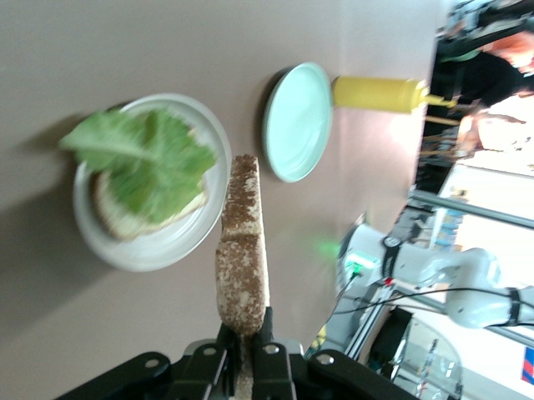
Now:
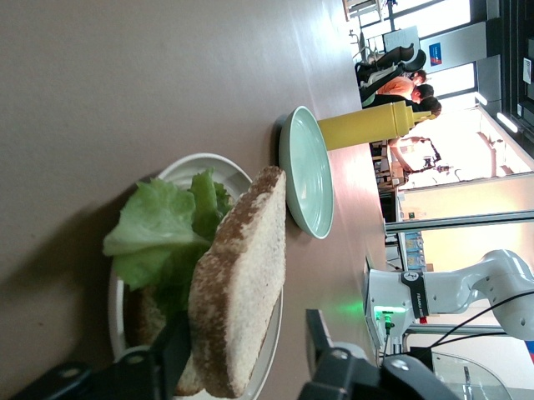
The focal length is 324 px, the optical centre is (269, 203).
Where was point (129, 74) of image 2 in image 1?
[127, 26]
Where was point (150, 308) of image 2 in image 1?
[103, 185]
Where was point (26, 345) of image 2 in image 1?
[30, 179]
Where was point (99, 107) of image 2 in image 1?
[98, 50]
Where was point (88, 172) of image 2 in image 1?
[82, 92]
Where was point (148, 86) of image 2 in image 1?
[141, 36]
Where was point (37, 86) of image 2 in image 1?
[55, 34]
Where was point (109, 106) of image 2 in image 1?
[106, 50]
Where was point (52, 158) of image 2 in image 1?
[58, 81]
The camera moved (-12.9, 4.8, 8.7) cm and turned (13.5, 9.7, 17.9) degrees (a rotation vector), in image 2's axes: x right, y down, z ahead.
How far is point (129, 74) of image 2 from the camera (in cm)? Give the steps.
Same point in image 1: (127, 26)
Lens distortion: small
With the camera's turn undone = (127, 26) rotated by (-13.5, -9.7, -17.9) degrees = (33, 161)
Shift in x = 33 − 129 = -96 px
Pixels from centre = 33 − 269 = -236 px
Depth = (focal length × move right − pixels from centre × move ahead) ÷ shift = (324 × (-12.9) − (-236) × 8.7) ÷ (-96) = (-4179.6 − (-2053.2)) ÷ (-96) = -2126.4 ÷ (-96) = 22.2 cm
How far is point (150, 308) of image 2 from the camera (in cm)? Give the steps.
Same point in image 1: (103, 185)
Lens distortion: small
With the camera's turn undone = (103, 185) rotated by (-13.5, -9.7, -17.9) degrees = (35, 333)
Shift in x = 35 − 150 = -115 px
Pixels from centre = 35 − 269 = -234 px
Depth = (focal length × move right − pixels from centre × move ahead) ÷ shift = (324 × (-12.9) − (-234) × 8.7) ÷ (-115) = (-4179.6 − (-2035.8)) ÷ (-115) = -2143.8 ÷ (-115) = 18.6 cm
